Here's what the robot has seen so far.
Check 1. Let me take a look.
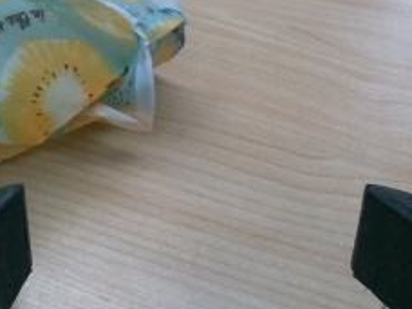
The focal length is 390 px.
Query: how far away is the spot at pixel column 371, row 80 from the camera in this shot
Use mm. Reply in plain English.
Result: The camera is separated from the spot at pixel column 371, row 80 by 223 mm.
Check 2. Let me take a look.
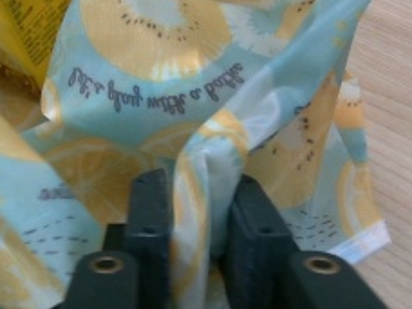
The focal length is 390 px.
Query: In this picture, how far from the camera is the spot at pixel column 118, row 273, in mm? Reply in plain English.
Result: In camera coordinates, the spot at pixel column 118, row 273 has a depth of 65 mm.
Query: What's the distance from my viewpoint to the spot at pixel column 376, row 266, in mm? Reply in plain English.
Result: The spot at pixel column 376, row 266 appears at a camera distance of 150 mm.
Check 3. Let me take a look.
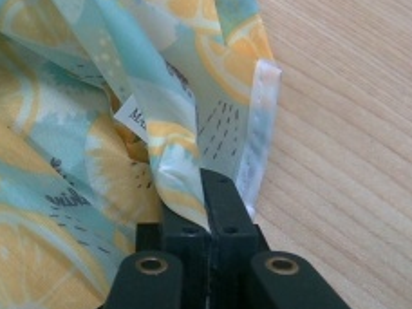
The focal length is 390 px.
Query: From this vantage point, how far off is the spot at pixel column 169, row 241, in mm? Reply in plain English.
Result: The spot at pixel column 169, row 241 appears at a camera distance of 76 mm.
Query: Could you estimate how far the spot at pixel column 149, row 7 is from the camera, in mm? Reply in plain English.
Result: The spot at pixel column 149, row 7 lies at roughly 105 mm from the camera.
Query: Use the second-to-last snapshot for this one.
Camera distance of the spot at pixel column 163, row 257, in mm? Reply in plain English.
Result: The spot at pixel column 163, row 257 is at a depth of 75 mm.
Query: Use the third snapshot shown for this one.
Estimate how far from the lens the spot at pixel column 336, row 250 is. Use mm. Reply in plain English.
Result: Seen from the camera, the spot at pixel column 336, row 250 lies at a depth of 117 mm.
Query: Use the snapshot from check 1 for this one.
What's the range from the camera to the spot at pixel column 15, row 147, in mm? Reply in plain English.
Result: Measured from the camera, the spot at pixel column 15, row 147 is 159 mm away.
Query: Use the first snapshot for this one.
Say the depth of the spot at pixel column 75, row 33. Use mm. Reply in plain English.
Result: The camera sees the spot at pixel column 75, row 33 at a depth of 148 mm.
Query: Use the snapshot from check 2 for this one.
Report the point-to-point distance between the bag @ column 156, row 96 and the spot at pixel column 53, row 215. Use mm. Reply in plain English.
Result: The estimated distance from the spot at pixel column 53, row 215 to the bag @ column 156, row 96 is 49 mm.
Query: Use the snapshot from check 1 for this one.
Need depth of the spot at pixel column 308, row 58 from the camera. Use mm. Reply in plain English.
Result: The image puts the spot at pixel column 308, row 58 at a depth of 229 mm.
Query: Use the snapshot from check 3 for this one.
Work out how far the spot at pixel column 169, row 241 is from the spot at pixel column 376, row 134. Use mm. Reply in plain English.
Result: Straight-line distance, the spot at pixel column 169, row 241 to the spot at pixel column 376, row 134: 89 mm.
